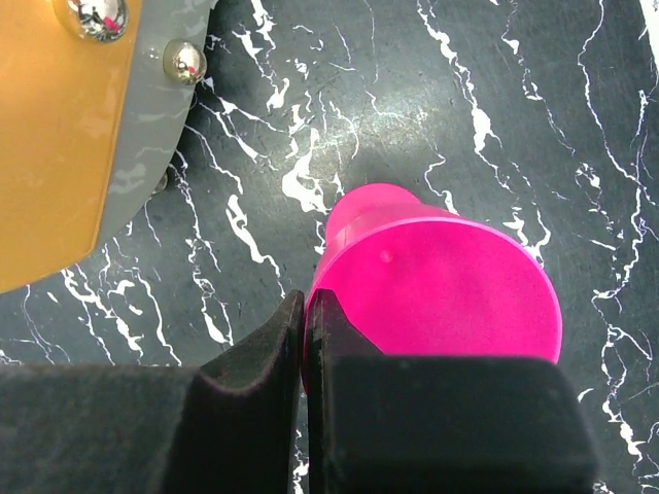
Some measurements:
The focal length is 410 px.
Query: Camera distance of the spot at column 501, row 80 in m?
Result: 0.259m
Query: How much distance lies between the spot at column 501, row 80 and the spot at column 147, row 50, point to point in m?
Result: 0.209m
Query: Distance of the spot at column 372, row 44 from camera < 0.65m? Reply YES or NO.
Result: YES
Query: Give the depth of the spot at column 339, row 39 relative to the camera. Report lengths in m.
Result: 0.261m
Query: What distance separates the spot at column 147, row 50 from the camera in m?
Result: 0.191m
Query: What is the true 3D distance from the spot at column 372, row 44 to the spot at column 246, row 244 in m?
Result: 0.160m
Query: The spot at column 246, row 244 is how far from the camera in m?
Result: 0.297m
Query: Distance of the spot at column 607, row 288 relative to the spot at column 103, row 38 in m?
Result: 0.326m
